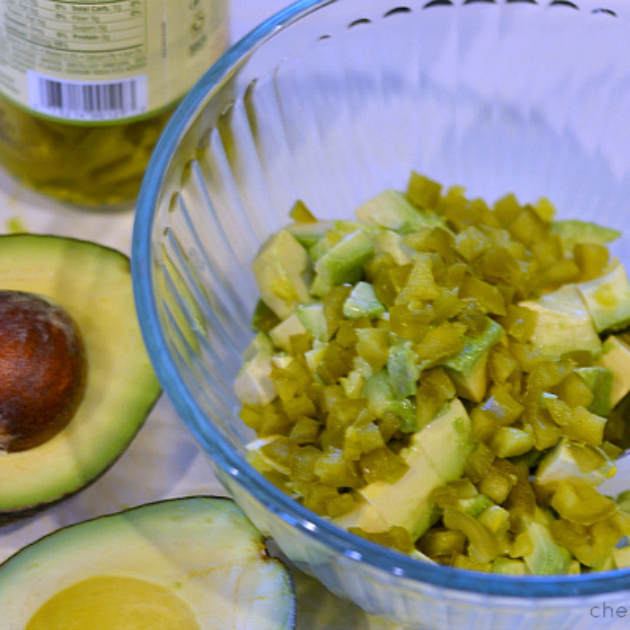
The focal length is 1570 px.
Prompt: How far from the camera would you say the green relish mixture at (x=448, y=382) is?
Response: It's roughly 31.1 cm from the lens.

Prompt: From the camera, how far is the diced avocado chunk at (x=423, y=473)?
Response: Looks like 30.7 cm.

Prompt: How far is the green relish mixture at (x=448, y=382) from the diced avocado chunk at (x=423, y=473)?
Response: approx 1.9 cm

